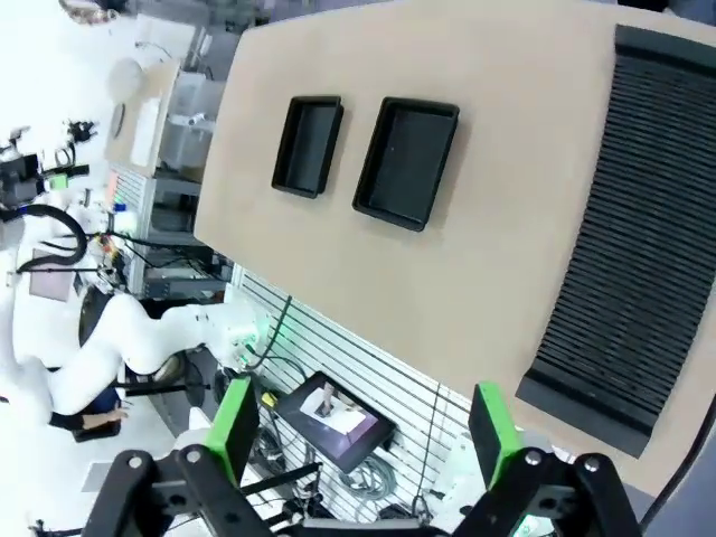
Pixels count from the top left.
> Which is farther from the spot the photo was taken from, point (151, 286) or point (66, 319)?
point (66, 319)
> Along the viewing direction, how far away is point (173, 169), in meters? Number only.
2.09
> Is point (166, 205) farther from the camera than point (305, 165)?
Yes
